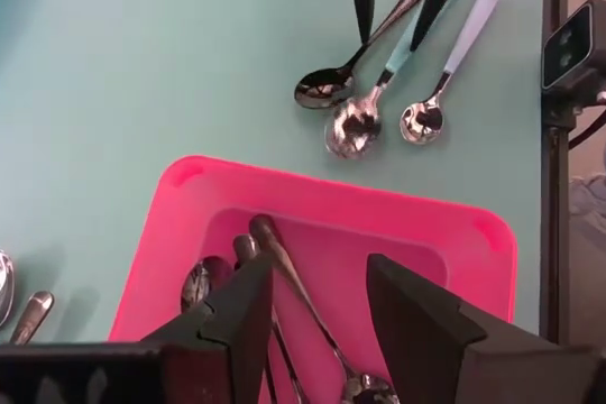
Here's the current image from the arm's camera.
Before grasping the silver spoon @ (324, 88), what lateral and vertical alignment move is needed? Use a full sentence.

To face the silver spoon @ (324, 88) head-on, the hand should translate 0.7 in to the right and 1.8 in up.

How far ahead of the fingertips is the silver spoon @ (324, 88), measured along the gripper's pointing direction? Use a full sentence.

The fingertips would draw even with the silver spoon @ (324, 88) after a forward move of 7.5 in.

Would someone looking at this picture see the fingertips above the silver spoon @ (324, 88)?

No.

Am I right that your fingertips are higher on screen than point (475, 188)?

No.

